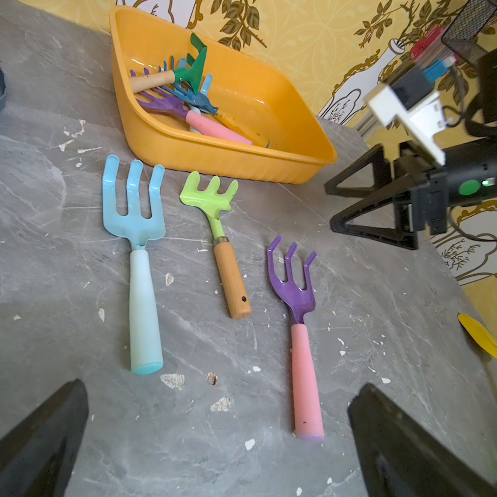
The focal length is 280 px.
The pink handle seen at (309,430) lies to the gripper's right.
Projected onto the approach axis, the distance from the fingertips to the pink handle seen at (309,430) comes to 3.4 inches.
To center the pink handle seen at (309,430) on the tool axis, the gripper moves 3.4 inches right and 6.5 inches down.
